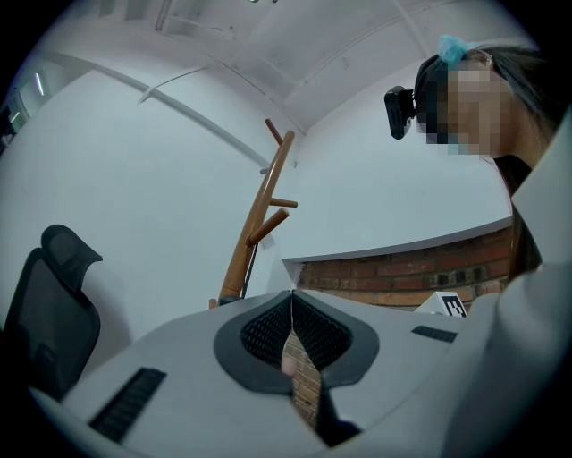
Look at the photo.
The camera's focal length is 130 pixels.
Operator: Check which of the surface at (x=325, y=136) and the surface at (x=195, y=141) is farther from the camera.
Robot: the surface at (x=325, y=136)
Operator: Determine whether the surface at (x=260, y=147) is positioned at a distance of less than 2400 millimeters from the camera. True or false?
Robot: true
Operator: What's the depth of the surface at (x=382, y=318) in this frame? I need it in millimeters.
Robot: about 56 millimeters
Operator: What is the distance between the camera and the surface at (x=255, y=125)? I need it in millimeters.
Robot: about 1028 millimeters
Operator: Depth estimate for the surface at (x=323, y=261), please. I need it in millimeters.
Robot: about 733 millimeters
